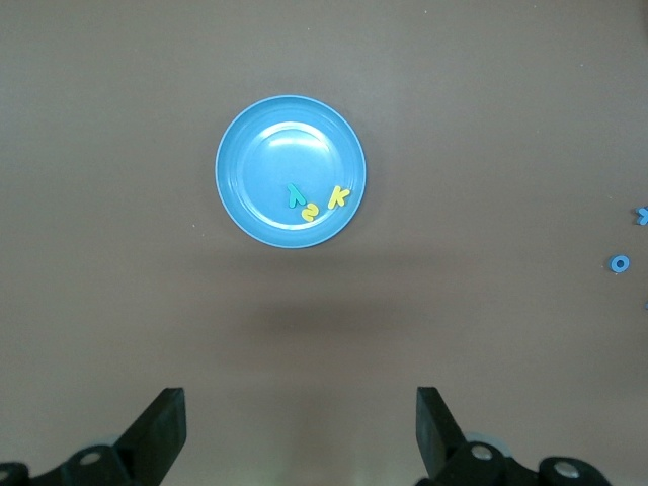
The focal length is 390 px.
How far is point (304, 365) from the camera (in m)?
0.591
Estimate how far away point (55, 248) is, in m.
0.561
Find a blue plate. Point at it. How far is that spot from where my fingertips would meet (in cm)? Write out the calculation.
Where the fingertips would meet: at (302, 395), depth ~ 16.4 cm
Blue plate: at (291, 172), depth ~ 53.3 cm
Forward = object depth - fingertip depth = 53.3 - 16.4 = 36.9 cm
Right of the fingertips ~ -3.9 cm
Down from the fingertips ~ -16.4 cm
Distance = sqrt(forward**2 + right**2 + down**2) = sqrt(36.9**2 + (-3.9)**2 + (-16.4)**2) = 40.6 cm
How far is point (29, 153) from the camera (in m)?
0.536
